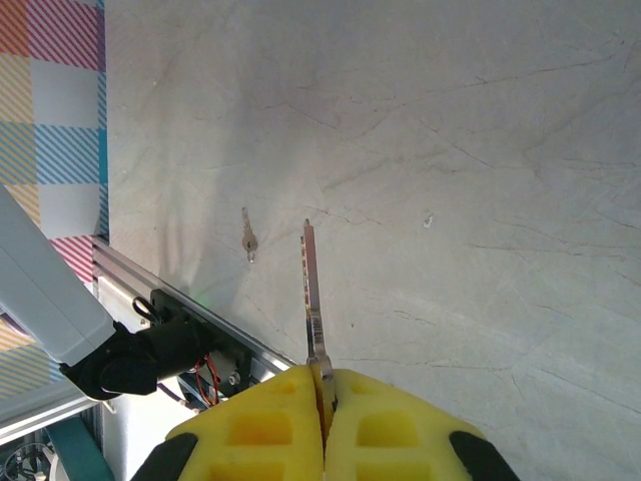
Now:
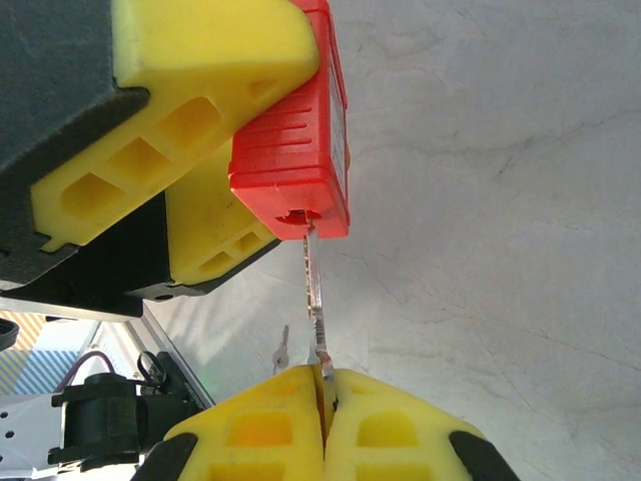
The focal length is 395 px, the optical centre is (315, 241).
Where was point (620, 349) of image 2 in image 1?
[563, 52]
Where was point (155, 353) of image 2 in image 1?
[148, 294]
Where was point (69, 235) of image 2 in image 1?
out of view
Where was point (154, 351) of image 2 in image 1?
[146, 292]
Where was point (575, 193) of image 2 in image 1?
out of view
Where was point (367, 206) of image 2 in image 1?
[270, 45]
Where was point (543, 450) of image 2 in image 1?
[512, 202]
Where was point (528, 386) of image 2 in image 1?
[480, 144]
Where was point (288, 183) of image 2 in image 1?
moved
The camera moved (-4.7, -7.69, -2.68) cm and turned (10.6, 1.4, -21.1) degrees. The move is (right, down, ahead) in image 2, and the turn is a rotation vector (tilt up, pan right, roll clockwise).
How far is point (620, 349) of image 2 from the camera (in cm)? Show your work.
Match in image 1: (563, 52)
Lens distortion: small
Corrected for the turn = (563, 52) rotated by (-10.6, -1.4, 21.1) degrees = (574, 227)
Shift in y = 227 − 349 = -122 px
Pixels from centre = 227 − 241 = -14 px
Depth = (focal length × move down − pixels from centre × move ahead) / shift = (395 × (-7.69) − (-14) × (-2.68)) / (-122) = (-3037.55 − 37.52) / (-122) = -3075.07 / (-122) = 25.2 cm
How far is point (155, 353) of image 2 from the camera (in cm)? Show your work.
Match in image 1: (148, 294)
Lens distortion: small
Corrected for the turn = (148, 294) rotated by (-10.6, -1.4, 21.1) degrees = (110, 301)
Shift in y = 301 − 353 = -52 px
Pixels from centre = 301 − 241 = 60 px
Depth = (focal length × move down − pixels from centre × move ahead) / shift = (395 × (-7.69) − 60 × (-2.68)) / (-52) = (-3037.55 − (-160.8)) / (-52) = -2876.75 / (-52) = 55.3 cm
